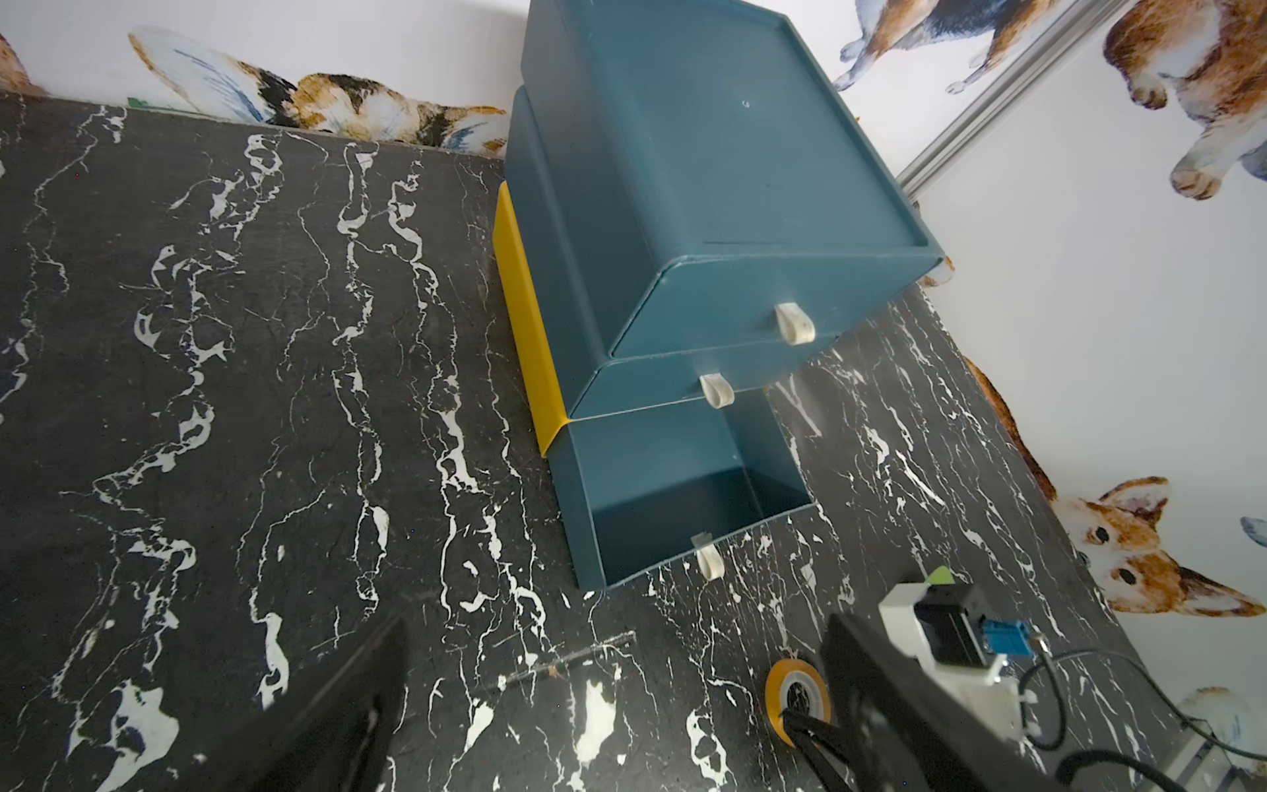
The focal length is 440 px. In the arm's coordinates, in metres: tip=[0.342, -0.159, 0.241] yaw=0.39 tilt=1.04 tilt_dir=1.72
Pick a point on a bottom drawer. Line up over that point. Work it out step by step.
Bottom drawer: pixel (666, 474)
Going straight down, the gripper lands at: (483, 651)
Offset right in the image: about 0.131 m
Offset up in the image: about 0.124 m
Image right, in the arm's axes = (cos(yaw), sin(yaw)) = (cos(0.39), sin(0.39)) = (0.925, 0.380)
Image up, in the arm's axes = (-sin(yaw), cos(yaw)) = (-0.380, 0.925)
Move = offset right * image right + offset up * image up = 0.131 * (0.925, 0.380) + 0.124 * (-0.380, 0.925) = (0.074, 0.164) m
Target = tip + move = (0.342, -0.159) + (0.074, 0.164) = (0.416, 0.005) m
Distance to move = sqrt(0.074^2 + 0.164^2) = 0.180 m
Lined up already (within 0.02 m)? 0.180 >= 0.02, so no
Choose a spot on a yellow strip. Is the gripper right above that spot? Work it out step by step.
Yellow strip: pixel (508, 243)
Going straight down, the gripper lands at: (483, 651)
Offset right in the image: about -0.028 m (measured in the arm's xy plane; from this camera angle, the point appears right of the landing spot)
Offset up in the image: about 0.265 m
Image right, in the arm's axes = (cos(yaw), sin(yaw)) = (cos(0.39), sin(0.39)) = (0.925, 0.380)
Image up, in the arm's axes = (-sin(yaw), cos(yaw)) = (-0.380, 0.925)
Move = offset right * image right + offset up * image up = -0.028 * (0.925, 0.380) + 0.265 * (-0.380, 0.925) = (-0.127, 0.234) m
Target = tip + move = (0.342, -0.159) + (-0.127, 0.234) = (0.215, 0.075) m
Distance to move = sqrt((-0.127)^2 + 0.234^2) = 0.266 m
Lined up (within 0.02 m)? 0.266 >= 0.02, so no
